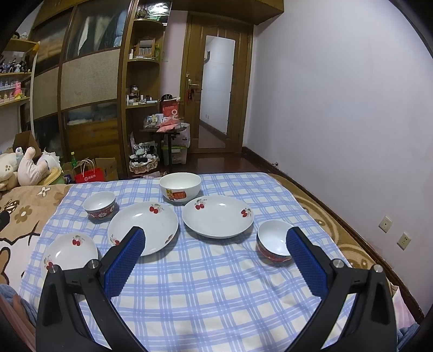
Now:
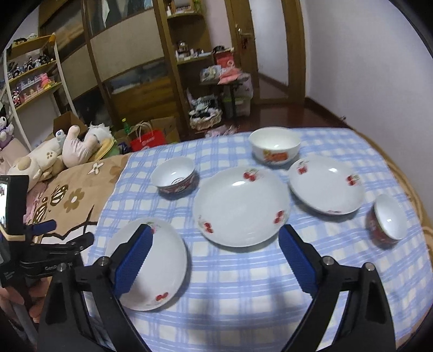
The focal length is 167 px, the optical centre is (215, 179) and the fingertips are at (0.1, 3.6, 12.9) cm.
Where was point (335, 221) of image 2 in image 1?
[219, 244]
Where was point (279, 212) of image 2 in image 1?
[170, 236]
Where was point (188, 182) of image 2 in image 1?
[108, 210]
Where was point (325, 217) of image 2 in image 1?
[210, 240]
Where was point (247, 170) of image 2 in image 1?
[152, 205]
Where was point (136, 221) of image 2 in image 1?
[68, 234]
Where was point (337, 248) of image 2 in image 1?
[221, 265]
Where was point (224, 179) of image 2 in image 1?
[133, 210]
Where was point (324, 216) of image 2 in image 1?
[209, 240]
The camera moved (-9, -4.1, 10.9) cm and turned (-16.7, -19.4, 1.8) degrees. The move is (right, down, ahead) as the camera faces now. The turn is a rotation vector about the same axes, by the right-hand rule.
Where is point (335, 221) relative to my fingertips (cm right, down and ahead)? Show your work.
Same point in image 1: (219, 244)
Lens distortion: too large to triangulate
Depth by eye ≈ 24.9 cm
Right of the camera ≈ 22.5 cm
Down from the camera ≈ 8.0 cm
Offset = (right, down, depth) - fingertips = (22.5, 8.0, 24.9) - (0.1, 3.6, 12.9) = (22.4, 4.4, 12.0) cm
Between the fingers? no
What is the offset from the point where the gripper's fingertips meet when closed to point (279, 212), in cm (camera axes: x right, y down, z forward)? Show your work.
Same point in image 1: (170, 236)
Lens distortion: too large to triangulate
Depth by eye ≈ 28.9 cm
Right of the camera ≈ 11.8 cm
Down from the camera ≈ 6.1 cm
Offset = (right, down, depth) - fingertips = (11.8, 6.1, 28.9) - (0.1, 3.6, 12.9) = (11.7, 2.5, 16.0) cm
Between the fingers? no
